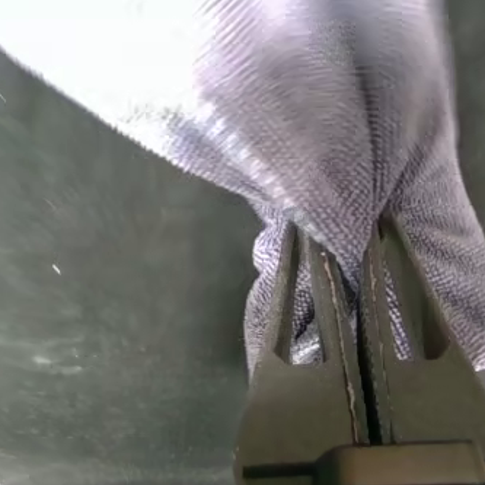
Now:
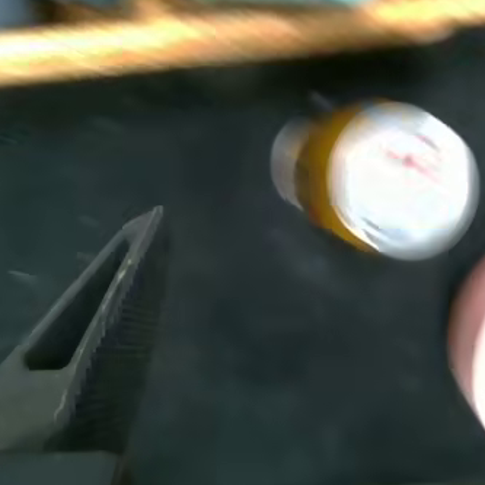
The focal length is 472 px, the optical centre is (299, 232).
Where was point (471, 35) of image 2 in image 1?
out of view
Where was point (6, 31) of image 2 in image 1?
out of view
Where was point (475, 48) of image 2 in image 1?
out of view
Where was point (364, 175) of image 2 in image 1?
out of view
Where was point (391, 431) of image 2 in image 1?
out of view
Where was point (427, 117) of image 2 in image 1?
out of view
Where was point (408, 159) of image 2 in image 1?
out of view
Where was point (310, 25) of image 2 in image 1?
out of view
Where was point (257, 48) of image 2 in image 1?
out of view
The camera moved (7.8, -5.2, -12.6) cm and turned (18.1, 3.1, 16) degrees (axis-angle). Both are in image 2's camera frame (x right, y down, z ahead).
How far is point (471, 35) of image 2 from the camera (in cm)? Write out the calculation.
In image 1: out of view, so can't triangulate
Depth ≈ 28.4 cm
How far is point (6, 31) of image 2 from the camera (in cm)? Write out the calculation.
In image 1: out of view, so can't triangulate
Depth ≈ 17.0 cm
